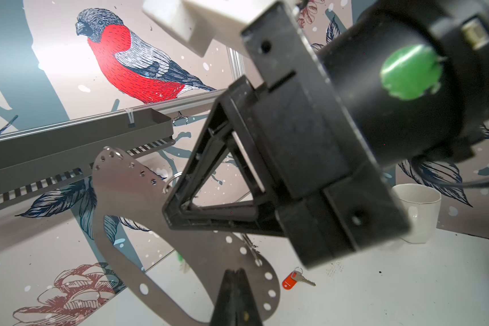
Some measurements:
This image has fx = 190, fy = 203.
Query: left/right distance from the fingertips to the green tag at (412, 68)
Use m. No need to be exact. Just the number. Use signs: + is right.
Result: 0.06
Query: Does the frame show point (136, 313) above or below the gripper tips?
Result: below
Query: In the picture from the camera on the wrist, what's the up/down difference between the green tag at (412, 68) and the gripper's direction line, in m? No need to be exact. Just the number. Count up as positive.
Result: 0.09
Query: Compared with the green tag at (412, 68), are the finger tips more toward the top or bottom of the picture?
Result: bottom
